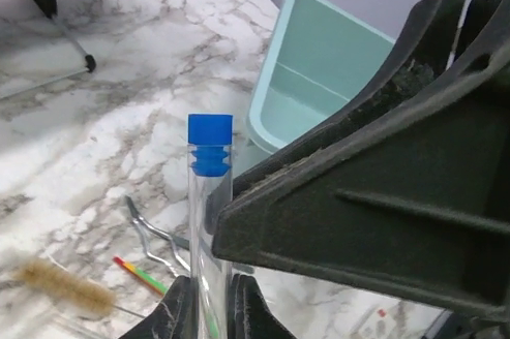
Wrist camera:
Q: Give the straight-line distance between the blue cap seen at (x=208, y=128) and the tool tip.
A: 5.3 centimeters.
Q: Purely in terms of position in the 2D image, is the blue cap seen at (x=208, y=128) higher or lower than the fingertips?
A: Higher.
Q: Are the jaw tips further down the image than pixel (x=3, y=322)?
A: No.
